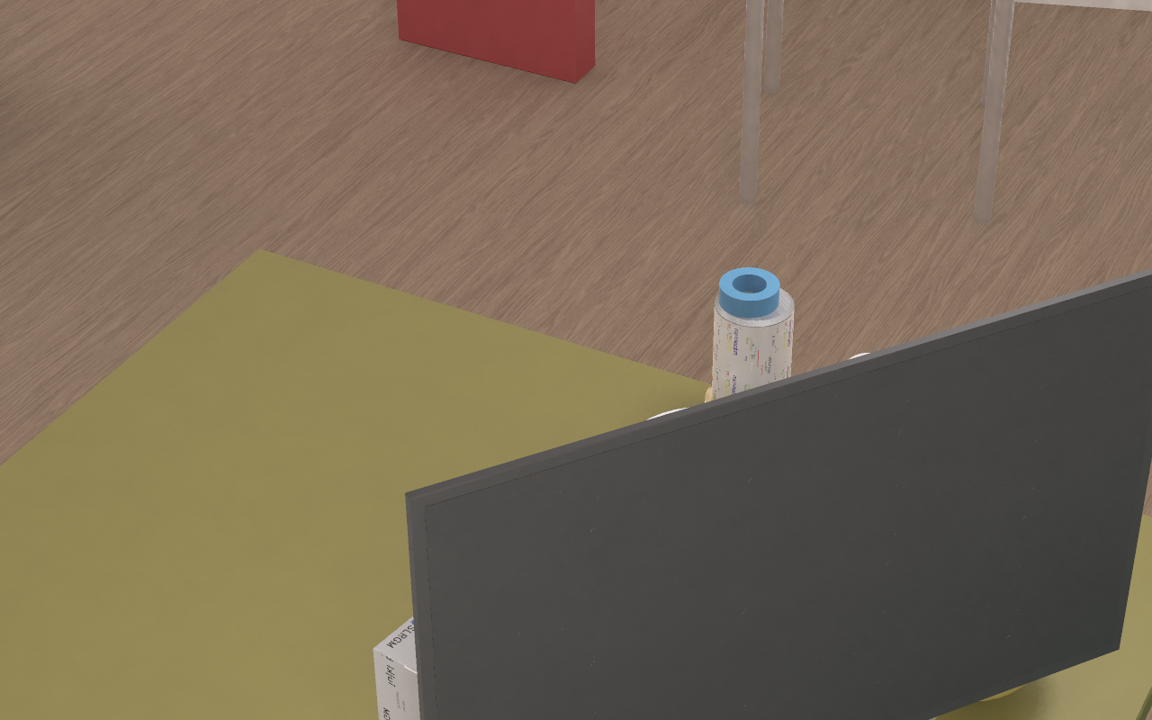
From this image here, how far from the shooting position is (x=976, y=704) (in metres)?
1.91

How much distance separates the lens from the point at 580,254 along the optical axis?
366.2 centimetres

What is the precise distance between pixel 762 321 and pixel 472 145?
6.203 ft

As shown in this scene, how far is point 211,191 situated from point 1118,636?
2.34 metres

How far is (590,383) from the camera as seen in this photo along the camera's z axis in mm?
2285

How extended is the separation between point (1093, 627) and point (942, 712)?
13.7 cm

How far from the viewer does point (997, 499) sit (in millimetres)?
1635

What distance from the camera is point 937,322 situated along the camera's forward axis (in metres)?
3.50

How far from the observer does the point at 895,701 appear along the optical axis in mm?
1706

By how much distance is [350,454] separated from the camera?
7.204 ft

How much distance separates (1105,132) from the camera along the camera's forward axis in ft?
12.99

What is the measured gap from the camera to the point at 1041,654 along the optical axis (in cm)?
175.6

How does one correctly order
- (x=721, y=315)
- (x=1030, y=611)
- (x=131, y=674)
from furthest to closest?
(x=721, y=315)
(x=131, y=674)
(x=1030, y=611)

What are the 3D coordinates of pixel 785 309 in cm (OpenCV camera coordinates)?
(19.3, -4.7, 213.0)

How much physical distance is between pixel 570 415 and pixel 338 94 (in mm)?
1968

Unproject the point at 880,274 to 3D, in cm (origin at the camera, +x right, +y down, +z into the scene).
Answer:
(47.5, -13.4, 360.7)

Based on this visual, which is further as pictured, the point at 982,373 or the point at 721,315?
the point at 721,315

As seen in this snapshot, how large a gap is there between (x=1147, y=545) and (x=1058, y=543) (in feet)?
1.36

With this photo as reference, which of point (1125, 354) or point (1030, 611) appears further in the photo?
point (1030, 611)

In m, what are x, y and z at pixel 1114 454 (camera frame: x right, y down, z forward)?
(0.389, 0.068, 1.667)

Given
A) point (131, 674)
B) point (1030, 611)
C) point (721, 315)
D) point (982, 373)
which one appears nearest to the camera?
point (982, 373)

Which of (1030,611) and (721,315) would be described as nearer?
(1030,611)

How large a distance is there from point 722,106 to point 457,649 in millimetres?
2667
